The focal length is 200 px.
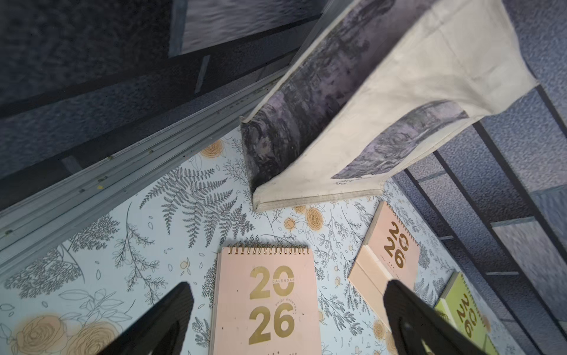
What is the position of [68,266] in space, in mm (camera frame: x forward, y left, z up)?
(192, 212, -82)

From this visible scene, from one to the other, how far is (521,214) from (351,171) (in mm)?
508

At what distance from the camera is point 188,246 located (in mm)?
251

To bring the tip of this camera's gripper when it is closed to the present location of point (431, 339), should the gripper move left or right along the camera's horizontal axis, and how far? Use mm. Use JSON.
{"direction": "right", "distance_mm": 48}

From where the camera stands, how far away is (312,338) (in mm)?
286

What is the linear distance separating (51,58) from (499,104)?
33.6cm

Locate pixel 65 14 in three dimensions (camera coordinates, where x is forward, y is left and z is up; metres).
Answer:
(0.118, 0.131, 0.090)

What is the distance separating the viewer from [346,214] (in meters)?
0.416

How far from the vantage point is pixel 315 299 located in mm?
304

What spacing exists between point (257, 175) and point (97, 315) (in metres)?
0.224

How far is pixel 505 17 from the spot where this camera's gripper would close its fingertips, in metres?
0.177

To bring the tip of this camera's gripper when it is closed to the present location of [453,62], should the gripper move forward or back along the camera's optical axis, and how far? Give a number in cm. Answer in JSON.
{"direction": "forward", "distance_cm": 3.4}

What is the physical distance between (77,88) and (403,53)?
0.797 feet

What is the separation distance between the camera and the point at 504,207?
48.8 cm

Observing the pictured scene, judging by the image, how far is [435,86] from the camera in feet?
0.507

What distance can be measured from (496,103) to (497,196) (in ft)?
1.547

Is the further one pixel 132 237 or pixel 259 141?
pixel 259 141

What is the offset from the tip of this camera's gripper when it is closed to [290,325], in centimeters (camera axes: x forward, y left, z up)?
(18.0, -0.5, -14.3)

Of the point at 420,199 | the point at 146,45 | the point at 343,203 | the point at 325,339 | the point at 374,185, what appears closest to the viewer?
the point at 146,45

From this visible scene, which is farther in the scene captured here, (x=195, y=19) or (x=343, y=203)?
(x=343, y=203)

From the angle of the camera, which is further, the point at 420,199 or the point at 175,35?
the point at 420,199

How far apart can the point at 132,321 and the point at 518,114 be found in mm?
678

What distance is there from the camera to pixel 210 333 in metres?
0.237

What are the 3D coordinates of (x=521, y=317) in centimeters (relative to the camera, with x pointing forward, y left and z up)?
(62.4, -74.0, -41.8)

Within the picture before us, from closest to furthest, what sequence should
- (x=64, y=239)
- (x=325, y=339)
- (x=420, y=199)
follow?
(x=64, y=239)
(x=325, y=339)
(x=420, y=199)

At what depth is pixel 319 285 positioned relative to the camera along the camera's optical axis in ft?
1.086

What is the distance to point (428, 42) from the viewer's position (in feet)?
0.399
